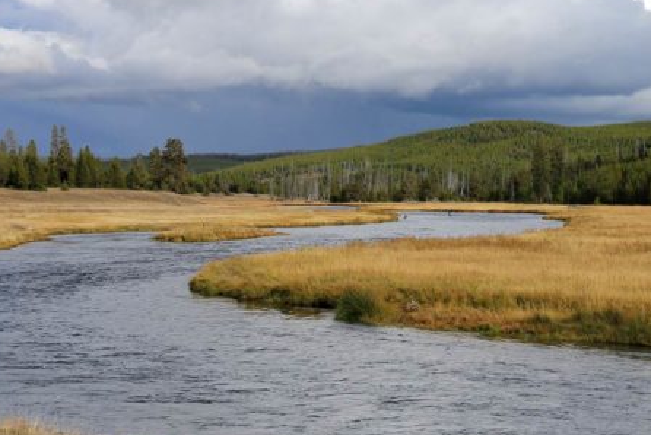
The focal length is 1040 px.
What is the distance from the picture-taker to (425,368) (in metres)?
33.0

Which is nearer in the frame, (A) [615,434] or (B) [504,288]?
(A) [615,434]

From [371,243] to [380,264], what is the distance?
2180 cm

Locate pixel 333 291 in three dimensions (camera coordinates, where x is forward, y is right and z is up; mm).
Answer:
(49172, 452, -3418)

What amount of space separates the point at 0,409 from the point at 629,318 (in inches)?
873

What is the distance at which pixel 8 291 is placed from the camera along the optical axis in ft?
188

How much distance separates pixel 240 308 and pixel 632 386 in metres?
23.2

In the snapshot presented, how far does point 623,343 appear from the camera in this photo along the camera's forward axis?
3701 cm

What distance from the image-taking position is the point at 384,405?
2781 centimetres

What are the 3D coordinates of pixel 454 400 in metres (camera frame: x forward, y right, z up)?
(28.12, 3.50, -4.91)

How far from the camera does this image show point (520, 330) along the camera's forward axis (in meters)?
40.0

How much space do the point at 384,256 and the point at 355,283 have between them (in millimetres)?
10707

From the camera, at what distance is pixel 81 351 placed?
37.6 metres

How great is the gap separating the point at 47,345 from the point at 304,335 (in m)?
9.19

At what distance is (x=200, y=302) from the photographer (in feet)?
168

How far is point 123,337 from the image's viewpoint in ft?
133

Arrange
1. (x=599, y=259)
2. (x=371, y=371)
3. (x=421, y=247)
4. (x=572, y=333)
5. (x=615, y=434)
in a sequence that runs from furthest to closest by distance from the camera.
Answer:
(x=421, y=247)
(x=599, y=259)
(x=572, y=333)
(x=371, y=371)
(x=615, y=434)

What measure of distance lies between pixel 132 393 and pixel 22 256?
56936 millimetres

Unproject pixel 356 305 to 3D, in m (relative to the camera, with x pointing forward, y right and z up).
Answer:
(45.26, 1.42, -3.78)

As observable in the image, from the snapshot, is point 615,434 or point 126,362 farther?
point 126,362

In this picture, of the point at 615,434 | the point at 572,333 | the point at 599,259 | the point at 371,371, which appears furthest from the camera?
the point at 599,259

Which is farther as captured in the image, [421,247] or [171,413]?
[421,247]

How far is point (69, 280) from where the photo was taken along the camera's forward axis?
62887 millimetres
